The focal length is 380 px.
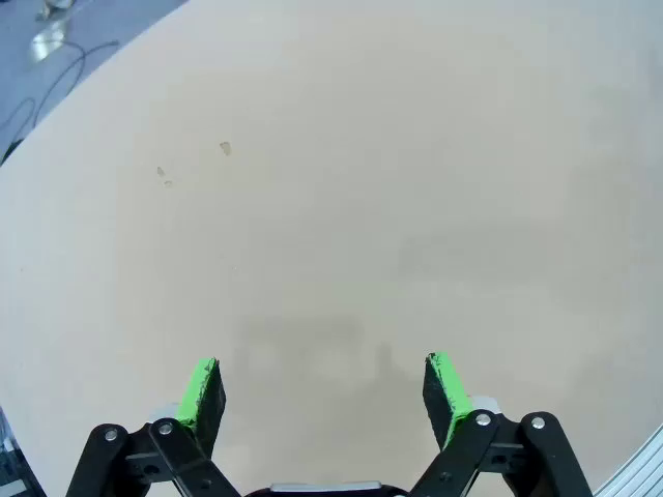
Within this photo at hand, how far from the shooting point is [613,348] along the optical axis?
21.7cm

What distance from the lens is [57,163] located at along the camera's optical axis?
27.7 centimetres

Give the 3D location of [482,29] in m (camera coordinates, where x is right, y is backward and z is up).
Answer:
(0.138, -0.265, 0.198)

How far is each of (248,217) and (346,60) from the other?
142mm

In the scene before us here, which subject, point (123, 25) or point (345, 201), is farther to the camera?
point (123, 25)

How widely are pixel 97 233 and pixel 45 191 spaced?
8.6 centimetres

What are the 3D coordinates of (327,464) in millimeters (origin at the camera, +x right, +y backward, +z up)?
(3, -225, -139)

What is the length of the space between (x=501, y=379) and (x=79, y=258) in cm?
33.3

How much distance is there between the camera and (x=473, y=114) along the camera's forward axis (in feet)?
0.838

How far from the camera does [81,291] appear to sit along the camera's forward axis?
0.260 meters

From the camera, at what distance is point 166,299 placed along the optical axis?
25.3 centimetres

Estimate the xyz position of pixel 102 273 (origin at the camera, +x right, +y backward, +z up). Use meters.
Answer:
(-0.174, -0.260, -0.014)

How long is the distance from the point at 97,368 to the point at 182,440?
0.216m

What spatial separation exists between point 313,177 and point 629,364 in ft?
0.927

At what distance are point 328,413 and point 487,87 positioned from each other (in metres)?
0.270

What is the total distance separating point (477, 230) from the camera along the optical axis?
24.2 centimetres

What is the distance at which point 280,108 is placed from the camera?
0.259m

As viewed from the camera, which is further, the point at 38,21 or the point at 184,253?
the point at 38,21

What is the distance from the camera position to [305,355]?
238 mm

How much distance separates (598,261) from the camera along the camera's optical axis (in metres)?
0.230
